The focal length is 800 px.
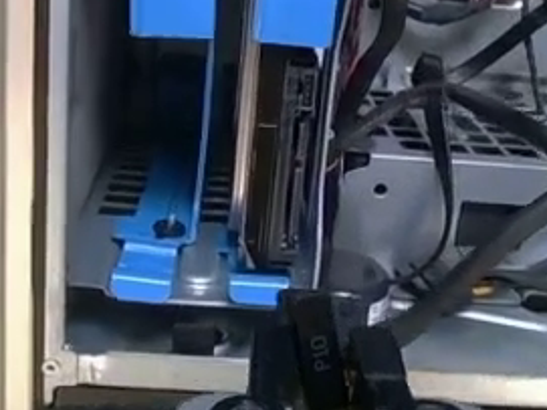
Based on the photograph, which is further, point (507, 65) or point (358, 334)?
point (507, 65)

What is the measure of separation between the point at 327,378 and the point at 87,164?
13.0 cm

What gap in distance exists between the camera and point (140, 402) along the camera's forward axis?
8.71 inches

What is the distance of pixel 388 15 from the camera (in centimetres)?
23.0

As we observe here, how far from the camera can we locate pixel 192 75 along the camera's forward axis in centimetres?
34.3

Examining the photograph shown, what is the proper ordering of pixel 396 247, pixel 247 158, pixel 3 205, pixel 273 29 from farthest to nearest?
pixel 3 205 → pixel 396 247 → pixel 247 158 → pixel 273 29

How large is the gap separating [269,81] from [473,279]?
10.5 centimetres

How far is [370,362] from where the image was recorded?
14.6 centimetres

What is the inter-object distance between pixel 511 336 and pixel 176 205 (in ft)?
0.38

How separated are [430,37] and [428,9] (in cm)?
2.2

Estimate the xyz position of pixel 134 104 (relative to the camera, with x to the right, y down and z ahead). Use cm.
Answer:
(-6.1, -4.4, 34.2)

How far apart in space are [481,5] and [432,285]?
0.409 ft

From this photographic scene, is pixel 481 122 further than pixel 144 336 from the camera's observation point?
Yes

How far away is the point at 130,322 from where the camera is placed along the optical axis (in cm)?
22.4

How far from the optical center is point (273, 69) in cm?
20.5

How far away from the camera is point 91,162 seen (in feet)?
0.88

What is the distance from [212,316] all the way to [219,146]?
58mm

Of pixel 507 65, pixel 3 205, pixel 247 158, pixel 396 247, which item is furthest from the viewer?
pixel 3 205

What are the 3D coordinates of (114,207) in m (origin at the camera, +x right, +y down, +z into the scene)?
(-0.053, 0.000, 0.266)

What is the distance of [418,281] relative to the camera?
0.910ft

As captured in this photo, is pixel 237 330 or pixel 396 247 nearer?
pixel 237 330

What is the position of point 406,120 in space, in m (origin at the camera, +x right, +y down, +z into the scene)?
(0.052, -0.033, 0.310)

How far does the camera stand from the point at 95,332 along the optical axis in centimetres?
21.9
